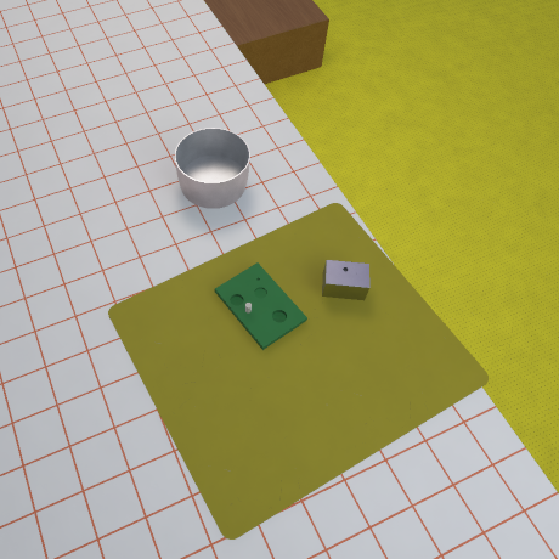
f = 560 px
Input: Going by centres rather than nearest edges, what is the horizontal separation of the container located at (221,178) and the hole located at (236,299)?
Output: 9.3 inches
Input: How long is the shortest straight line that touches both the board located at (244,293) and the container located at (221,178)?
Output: 4.8 inches
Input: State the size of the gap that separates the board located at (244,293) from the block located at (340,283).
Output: 1.7 inches
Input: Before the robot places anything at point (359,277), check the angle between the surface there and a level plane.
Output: 0 deg
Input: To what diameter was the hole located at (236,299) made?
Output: 0.8 inches
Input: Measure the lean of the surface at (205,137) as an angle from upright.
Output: 1 deg
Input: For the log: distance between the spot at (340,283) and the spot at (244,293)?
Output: 5.4 inches
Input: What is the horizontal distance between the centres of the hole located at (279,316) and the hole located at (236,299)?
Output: 2.6 inches
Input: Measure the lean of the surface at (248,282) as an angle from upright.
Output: 90 deg
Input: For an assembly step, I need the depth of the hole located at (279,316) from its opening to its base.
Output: 0.3 inches
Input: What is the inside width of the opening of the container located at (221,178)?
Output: 4.6 inches
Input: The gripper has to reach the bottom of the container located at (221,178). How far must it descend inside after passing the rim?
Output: 2.3 inches
